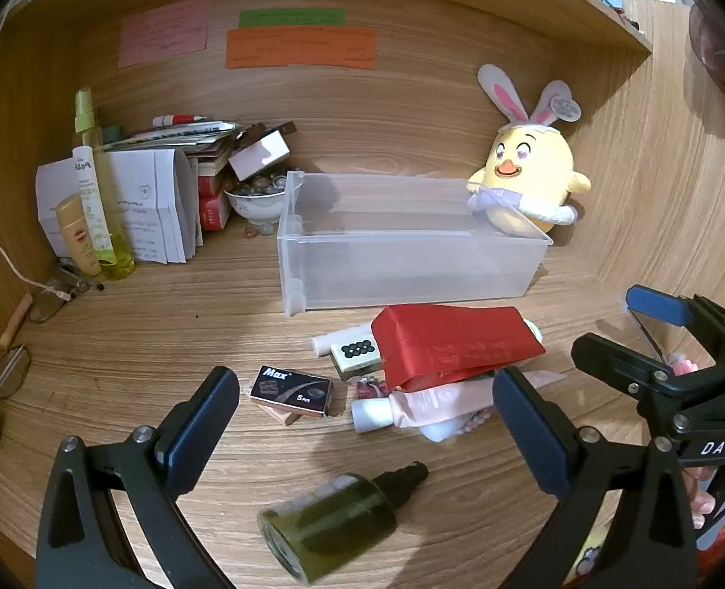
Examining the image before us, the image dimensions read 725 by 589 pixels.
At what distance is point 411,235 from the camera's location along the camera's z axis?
0.758 ft

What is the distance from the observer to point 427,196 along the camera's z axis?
0.378 m

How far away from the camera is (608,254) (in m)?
0.340

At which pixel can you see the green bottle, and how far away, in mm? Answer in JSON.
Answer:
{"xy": [332, 523], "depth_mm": 99}

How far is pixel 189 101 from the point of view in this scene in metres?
0.318

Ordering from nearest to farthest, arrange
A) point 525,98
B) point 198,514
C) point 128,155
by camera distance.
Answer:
point 198,514
point 128,155
point 525,98

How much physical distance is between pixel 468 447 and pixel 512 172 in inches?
14.19

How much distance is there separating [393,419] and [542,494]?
11.7 cm

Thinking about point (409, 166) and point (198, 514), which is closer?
point (198, 514)

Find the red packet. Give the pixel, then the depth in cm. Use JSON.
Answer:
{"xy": [451, 349], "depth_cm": 19.0}

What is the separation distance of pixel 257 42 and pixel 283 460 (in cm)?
46.8

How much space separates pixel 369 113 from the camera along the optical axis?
392mm

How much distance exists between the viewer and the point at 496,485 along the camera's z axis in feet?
0.500

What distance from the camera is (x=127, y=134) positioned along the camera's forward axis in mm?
312

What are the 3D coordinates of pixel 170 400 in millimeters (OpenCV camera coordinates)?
(-138, 78, 180)

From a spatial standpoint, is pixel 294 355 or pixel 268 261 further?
pixel 268 261

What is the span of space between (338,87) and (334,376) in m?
0.378

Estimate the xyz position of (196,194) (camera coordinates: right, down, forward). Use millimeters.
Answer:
(-194, -114, 305)

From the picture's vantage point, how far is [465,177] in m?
0.483
